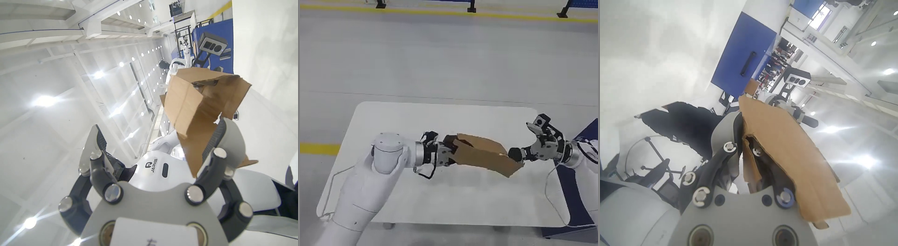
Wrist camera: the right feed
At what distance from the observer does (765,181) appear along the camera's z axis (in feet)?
0.249

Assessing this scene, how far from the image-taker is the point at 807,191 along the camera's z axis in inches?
2.42

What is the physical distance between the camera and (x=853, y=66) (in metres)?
4.244

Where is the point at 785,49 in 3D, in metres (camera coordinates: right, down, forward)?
(2.263, -4.126, 6.062)

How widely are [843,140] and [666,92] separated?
20.180ft

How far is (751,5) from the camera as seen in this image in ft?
5.668

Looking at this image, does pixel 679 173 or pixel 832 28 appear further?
pixel 832 28

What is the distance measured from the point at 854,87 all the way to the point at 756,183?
6.428 meters

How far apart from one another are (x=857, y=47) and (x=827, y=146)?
4.669m

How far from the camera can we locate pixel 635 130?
1181 millimetres

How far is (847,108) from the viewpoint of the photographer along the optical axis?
15.834 feet

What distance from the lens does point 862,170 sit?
148.21 inches

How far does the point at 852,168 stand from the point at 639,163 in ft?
20.872

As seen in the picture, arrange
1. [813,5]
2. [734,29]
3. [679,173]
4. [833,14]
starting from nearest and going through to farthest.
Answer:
[734,29] < [679,173] < [813,5] < [833,14]

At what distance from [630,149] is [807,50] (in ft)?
22.152

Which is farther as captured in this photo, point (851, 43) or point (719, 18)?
point (851, 43)

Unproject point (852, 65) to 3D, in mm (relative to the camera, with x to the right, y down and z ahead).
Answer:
(4454, -2377, 4262)

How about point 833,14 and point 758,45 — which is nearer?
point 758,45

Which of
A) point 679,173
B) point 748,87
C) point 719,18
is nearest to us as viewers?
point 719,18

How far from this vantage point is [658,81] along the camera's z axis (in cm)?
27.0

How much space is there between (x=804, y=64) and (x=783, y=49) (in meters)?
1.558

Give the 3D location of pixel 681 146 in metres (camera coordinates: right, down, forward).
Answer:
(-1.469, 0.549, 2.562)

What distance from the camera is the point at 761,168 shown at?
0.083 m
